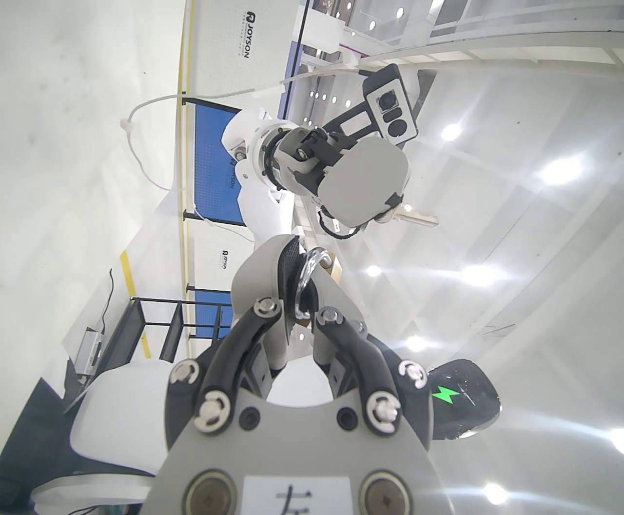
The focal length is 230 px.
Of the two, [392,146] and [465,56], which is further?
[465,56]

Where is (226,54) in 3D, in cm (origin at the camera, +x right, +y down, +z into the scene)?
(-78.5, -210.7, 230.3)

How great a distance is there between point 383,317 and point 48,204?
21.823 ft

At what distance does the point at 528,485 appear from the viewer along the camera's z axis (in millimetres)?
3168

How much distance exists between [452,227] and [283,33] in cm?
485.5

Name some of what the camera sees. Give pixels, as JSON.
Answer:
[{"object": "held lock", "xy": [307, 273]}]

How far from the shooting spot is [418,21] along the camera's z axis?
4.47 meters

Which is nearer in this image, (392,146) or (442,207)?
(392,146)

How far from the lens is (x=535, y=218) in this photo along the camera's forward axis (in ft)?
13.27

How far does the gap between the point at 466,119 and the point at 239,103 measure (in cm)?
470.3

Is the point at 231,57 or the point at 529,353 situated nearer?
the point at 231,57

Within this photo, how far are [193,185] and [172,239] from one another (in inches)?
32.23

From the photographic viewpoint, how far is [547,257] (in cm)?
383.9

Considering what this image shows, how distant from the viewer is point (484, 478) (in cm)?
373.6

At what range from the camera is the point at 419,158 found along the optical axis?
18.270ft

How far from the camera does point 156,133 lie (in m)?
0.42

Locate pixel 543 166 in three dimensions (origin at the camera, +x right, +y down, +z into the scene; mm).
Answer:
(4357, -1667, 3885)

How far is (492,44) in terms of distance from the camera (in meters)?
3.55
